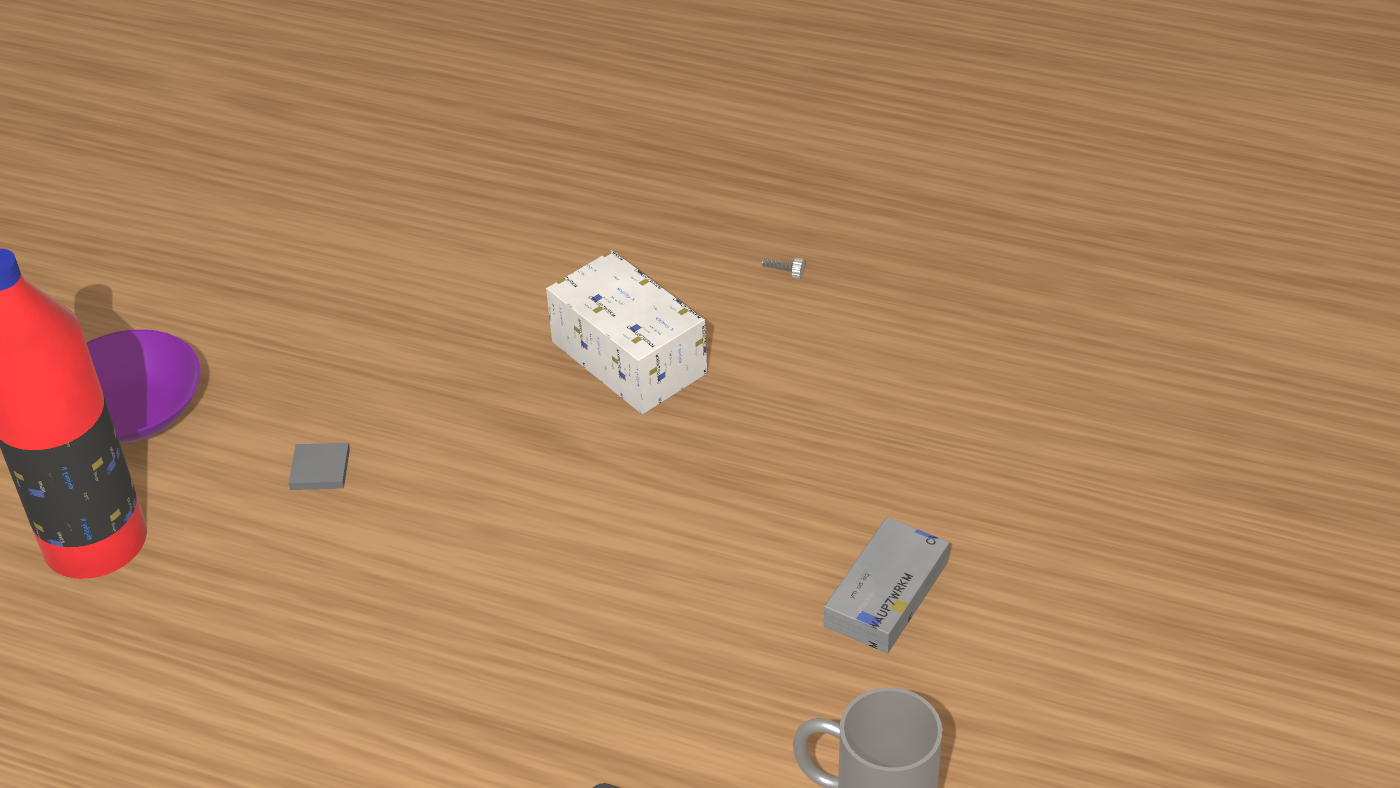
Prompt: Is the tile at column 319, row 466 in front of the mug at column 879, row 741, as seen from the camera? Reply YES or NO.
Response: NO.

Prompt: Is the bolt at column 792, row 267 in front of the spot at pixel column 94, row 449, as seen from the camera? Reply YES or NO.
Response: NO.

Prompt: Is the spot at pixel column 867, row 607 in front of the spot at pixel column 761, row 71, as seen from the camera? Reply YES or NO.
Response: YES.

Prompt: Is the spot at pixel column 613, row 156 in front of the spot at pixel column 0, row 473, as seen from the camera? Reply YES or NO.
Response: NO.

Prompt: Is the spot at pixel column 25, row 399 in front of the box at column 627, row 331, as seen from the camera? Reply YES or NO.
Response: YES.

Prompt: Along the viewing direction, how far away is the spot at pixel column 950, row 577 (meters)? A rough figure will do. Leave out the unit.
Response: 1.7

Prompt: how far is the tile at column 319, row 466 from the box at column 627, row 331 in real life
Report lengths in meters. A rough figure will do. Leave out the unit.
Response: 0.3

Prompt: Estimate the distance that separates the mug at column 879, row 741 and the bolt at column 792, row 267. Report lengths in meters. A rough figure will do. Leave out the unit.
Response: 0.6

